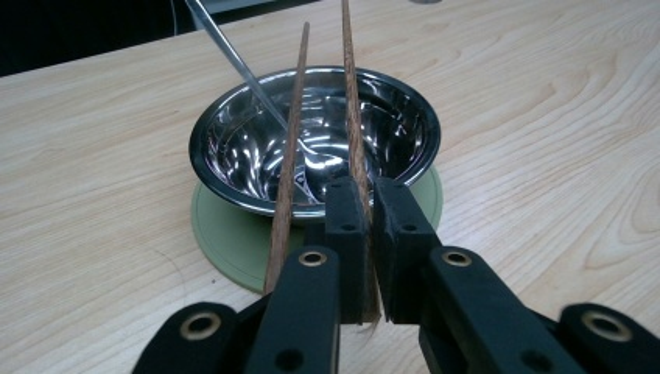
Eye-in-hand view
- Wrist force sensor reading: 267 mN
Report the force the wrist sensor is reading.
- 267 mN
- Tell me: the metal spoon at (x=234, y=59) or point (x=254, y=256), which is nearer the camera?
- Point (x=254, y=256)
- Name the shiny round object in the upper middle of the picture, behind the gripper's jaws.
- A metal bowl.
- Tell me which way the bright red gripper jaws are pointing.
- The jaws are black, not red; they point away from the camera.
- Please report the distance between the lens and the green mat at (x=226, y=240).
- Approximately 7.6 inches
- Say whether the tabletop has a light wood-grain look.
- Yes, it does.
